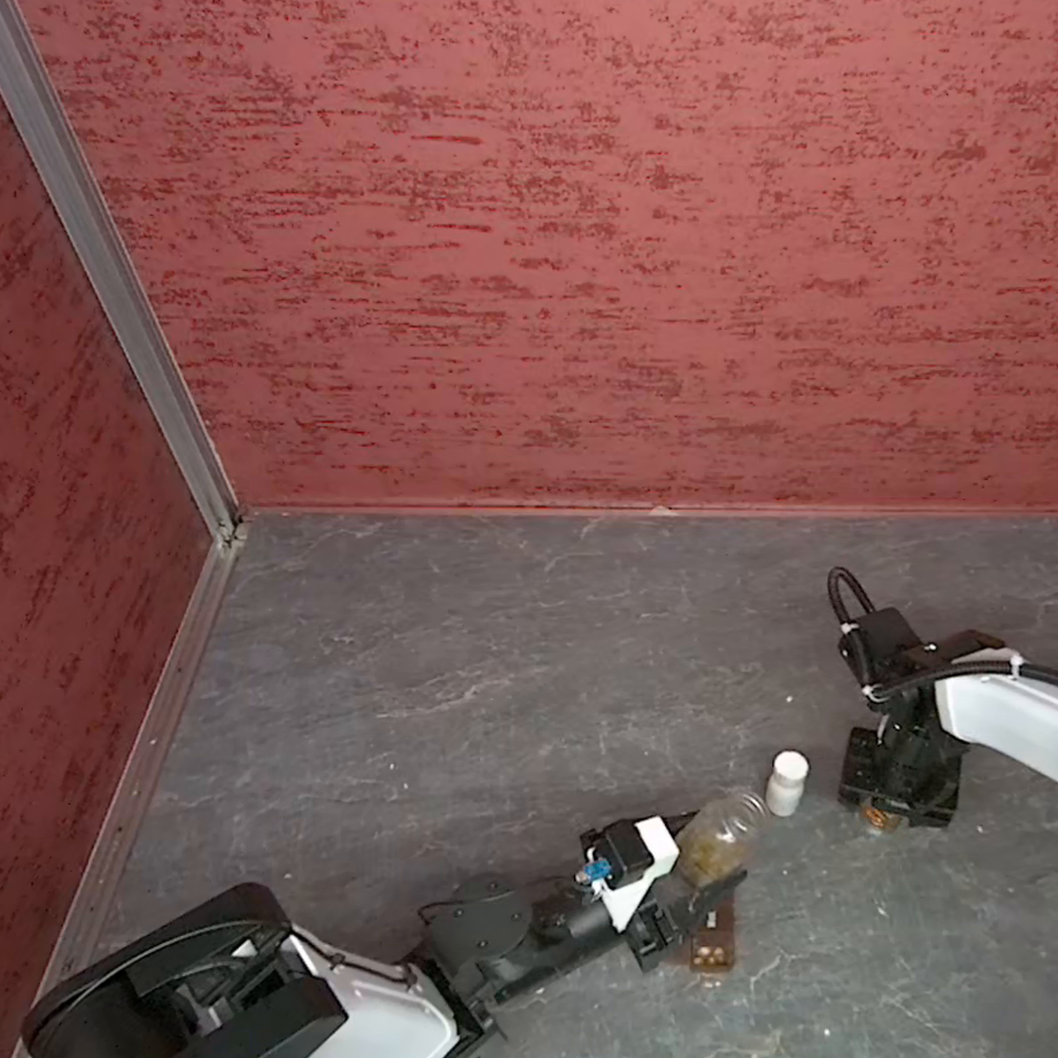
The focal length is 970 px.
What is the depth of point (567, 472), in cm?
122.6
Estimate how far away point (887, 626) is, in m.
0.827
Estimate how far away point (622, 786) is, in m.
0.996
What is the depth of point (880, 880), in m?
0.934
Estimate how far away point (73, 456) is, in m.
0.962
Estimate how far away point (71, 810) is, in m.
0.971
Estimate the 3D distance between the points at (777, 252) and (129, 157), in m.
0.629
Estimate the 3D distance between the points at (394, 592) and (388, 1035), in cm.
65.8
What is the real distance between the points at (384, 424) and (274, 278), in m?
0.212
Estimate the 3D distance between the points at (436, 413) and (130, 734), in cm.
49.8
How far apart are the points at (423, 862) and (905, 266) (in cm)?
77.0
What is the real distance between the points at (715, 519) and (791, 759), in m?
0.405
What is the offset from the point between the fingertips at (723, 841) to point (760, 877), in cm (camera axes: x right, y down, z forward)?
5.0, 7.8, 17.7
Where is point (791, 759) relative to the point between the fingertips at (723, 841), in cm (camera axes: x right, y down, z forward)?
8.1, -3.5, 18.1
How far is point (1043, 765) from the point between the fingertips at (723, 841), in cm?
24.9
